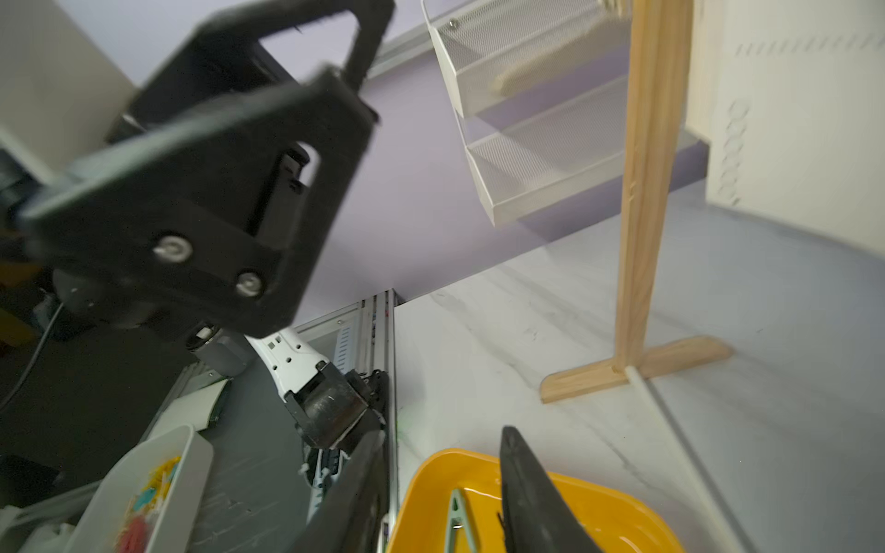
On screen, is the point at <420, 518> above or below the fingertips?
below

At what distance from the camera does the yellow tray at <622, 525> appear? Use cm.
28.0

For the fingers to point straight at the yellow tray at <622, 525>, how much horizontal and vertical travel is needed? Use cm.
right by 16.6 / down by 22.9

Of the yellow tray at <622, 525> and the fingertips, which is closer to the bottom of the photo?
the yellow tray at <622, 525>

